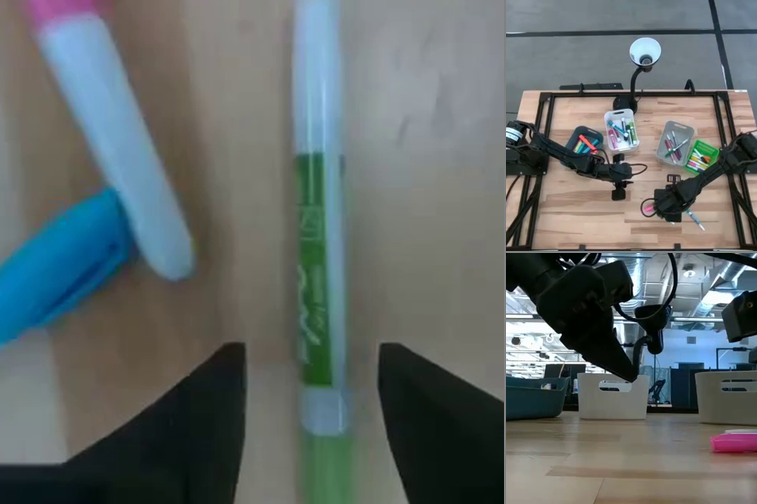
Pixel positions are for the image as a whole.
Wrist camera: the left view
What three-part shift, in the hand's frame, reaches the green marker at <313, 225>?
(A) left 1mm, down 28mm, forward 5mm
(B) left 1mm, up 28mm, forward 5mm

(B)

